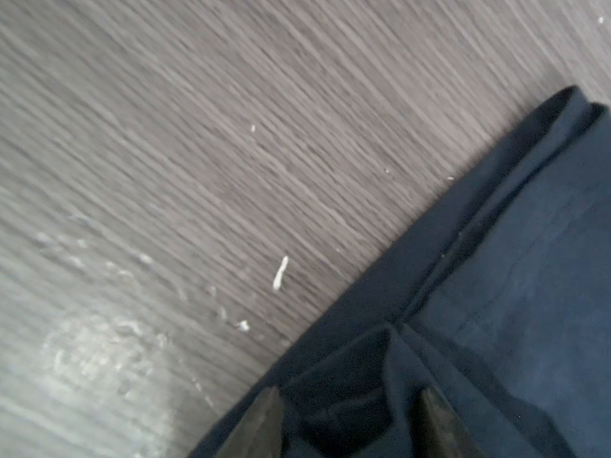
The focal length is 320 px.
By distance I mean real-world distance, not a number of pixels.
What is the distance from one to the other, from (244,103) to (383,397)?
8.9 centimetres

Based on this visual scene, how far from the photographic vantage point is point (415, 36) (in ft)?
0.321

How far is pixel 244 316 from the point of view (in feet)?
0.318

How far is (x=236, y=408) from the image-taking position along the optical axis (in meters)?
0.098

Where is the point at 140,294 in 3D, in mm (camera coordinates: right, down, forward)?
(-44, 17, 92)

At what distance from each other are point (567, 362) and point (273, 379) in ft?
0.333

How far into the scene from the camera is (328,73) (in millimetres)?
95

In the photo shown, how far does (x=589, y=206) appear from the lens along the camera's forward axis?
10.1 centimetres

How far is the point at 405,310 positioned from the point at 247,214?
5.5 centimetres

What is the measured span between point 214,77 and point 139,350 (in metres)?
0.073

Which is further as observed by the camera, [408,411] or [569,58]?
[569,58]

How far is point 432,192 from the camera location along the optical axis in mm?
102

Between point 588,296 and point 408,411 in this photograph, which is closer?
point 408,411

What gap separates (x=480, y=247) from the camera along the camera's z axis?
0.096 metres

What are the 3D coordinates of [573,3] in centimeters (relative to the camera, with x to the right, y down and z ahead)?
(9.7, -7.6, 10.5)

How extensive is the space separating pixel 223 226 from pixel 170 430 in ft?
0.187

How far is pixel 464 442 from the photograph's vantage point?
6.7cm

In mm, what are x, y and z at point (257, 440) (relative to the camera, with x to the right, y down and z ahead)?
(-11, 45, 74)

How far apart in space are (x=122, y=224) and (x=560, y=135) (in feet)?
0.447

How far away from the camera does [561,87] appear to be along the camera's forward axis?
0.107 metres
